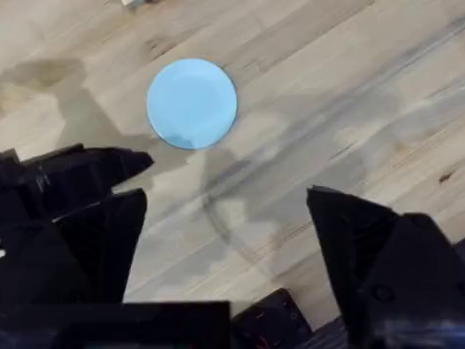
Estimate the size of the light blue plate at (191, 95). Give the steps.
True size ≈ 11.5 cm
Edges: (146, 104), (236, 104)
Apparent size = 236 − 146 = 90 px
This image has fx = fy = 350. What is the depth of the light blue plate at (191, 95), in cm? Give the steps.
Depth = focal length × true size / apparent size = 350 × 11.5 / 90 = 44.7 cm
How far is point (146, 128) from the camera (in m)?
0.459
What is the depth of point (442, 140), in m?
0.448
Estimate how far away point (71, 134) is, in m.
0.461
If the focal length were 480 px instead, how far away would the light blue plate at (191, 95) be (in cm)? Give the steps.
Depth = focal length × true size / apparent size = 480 × 11.5 / 90 = 61.3 cm
